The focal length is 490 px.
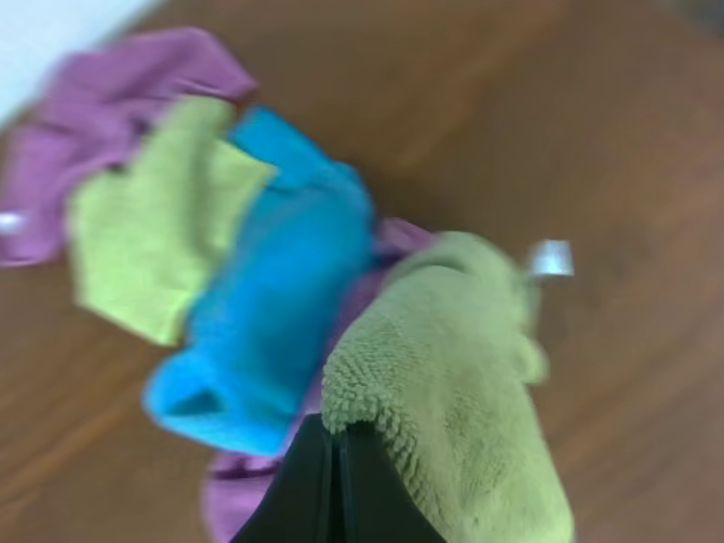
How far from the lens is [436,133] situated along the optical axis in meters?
0.419

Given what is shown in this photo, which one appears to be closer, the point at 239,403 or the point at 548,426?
the point at 239,403

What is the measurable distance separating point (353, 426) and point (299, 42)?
46.2 centimetres

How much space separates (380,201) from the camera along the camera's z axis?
405 mm

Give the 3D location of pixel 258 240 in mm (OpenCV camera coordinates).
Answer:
(-75, -22, 352)

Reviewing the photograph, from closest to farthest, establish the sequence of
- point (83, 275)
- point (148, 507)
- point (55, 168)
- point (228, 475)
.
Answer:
point (228, 475) < point (148, 507) < point (83, 275) < point (55, 168)

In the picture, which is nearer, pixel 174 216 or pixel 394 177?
pixel 174 216

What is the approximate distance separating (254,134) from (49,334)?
0.819 feet

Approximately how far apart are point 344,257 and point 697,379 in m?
0.247

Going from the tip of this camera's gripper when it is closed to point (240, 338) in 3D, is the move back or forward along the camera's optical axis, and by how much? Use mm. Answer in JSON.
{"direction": "forward", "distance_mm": 220}

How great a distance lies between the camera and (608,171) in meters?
0.390

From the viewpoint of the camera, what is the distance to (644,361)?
0.343 metres

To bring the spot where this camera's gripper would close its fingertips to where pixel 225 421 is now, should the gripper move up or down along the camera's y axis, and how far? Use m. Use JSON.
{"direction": "down", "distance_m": 0.061}

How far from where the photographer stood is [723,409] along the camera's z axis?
0.328 meters

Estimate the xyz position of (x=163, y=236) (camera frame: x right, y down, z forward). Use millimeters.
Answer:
(-151, -27, 363)

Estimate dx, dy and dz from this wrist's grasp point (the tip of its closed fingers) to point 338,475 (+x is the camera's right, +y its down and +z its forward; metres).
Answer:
(0.003, -0.005, -0.024)

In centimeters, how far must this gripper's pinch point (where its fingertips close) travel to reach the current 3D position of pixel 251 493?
25.9

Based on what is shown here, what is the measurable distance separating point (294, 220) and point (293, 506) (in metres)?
0.298

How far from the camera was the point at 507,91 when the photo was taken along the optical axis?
424 mm

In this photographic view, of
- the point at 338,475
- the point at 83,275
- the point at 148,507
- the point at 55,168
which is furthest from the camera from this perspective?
the point at 55,168

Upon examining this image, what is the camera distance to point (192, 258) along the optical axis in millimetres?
354

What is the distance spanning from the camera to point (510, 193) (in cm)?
39.4

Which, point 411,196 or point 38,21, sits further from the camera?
point 38,21

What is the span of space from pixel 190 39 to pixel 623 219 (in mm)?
405

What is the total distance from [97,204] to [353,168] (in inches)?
8.63

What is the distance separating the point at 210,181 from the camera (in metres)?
0.394

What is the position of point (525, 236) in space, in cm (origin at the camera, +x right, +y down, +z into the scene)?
(12.4, -2.7, 38.1)
